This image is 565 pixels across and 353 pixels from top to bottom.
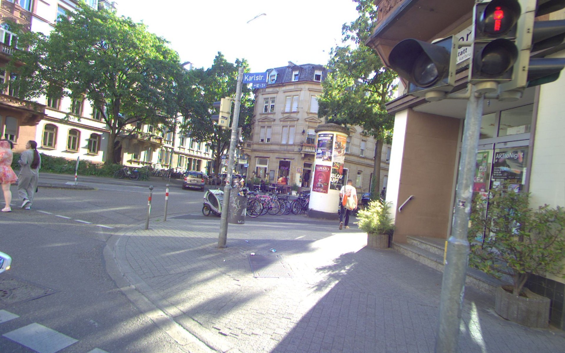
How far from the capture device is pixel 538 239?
356cm

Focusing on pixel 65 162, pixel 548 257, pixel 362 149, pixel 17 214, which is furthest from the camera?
pixel 362 149

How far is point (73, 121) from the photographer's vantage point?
28131 mm

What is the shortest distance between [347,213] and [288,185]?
2302 centimetres

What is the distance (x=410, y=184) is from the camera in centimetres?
669

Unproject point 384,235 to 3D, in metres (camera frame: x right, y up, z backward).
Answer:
(2.32, -1.14, -6.70)

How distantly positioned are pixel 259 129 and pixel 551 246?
34324 mm

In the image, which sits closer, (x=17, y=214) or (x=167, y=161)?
(x=17, y=214)

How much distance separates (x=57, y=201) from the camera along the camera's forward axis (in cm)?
966

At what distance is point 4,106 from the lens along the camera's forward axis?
2469cm

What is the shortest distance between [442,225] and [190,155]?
161 feet

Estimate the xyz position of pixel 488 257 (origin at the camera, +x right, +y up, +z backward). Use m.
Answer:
(2.56, -0.88, -3.63)

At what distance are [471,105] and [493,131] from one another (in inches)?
300

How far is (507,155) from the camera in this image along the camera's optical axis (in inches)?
220

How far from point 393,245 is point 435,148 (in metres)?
2.39

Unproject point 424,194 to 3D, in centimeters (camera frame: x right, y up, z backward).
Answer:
(329, -22, -676)

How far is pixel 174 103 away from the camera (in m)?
24.2

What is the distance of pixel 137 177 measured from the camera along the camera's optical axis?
2499cm

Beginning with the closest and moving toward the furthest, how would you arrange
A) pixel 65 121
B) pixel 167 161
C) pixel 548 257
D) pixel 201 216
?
pixel 548 257, pixel 201 216, pixel 65 121, pixel 167 161

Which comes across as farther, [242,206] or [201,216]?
[201,216]

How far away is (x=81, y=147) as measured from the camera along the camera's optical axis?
32.7 m

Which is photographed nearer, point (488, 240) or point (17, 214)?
point (488, 240)

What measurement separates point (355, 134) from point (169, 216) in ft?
98.6
